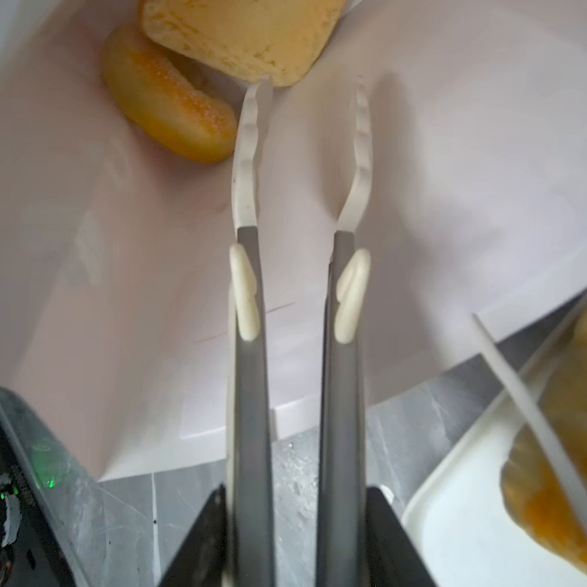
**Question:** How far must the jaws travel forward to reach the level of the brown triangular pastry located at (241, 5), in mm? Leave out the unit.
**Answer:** 152

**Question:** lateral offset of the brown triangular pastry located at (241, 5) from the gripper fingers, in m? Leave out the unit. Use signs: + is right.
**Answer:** -0.022

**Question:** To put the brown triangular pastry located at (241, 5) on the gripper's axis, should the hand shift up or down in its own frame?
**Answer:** up

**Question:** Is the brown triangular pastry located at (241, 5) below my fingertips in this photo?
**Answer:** no

